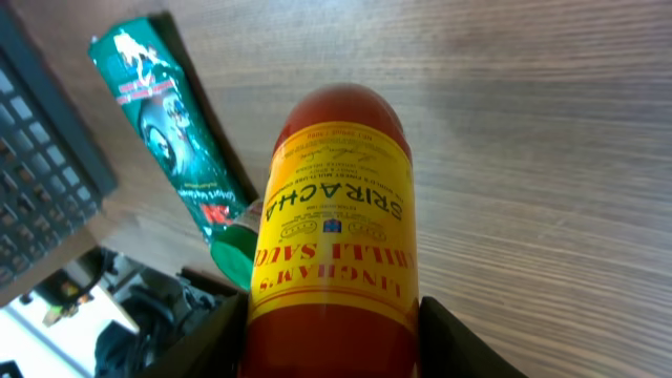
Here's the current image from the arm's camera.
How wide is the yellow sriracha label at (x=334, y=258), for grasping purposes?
About 4.5 centimetres.
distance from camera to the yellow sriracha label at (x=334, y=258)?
About 8.3 centimetres.
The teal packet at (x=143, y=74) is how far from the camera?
About 31.9 centimetres.
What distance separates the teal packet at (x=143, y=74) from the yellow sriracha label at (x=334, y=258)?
About 32.2 centimetres.
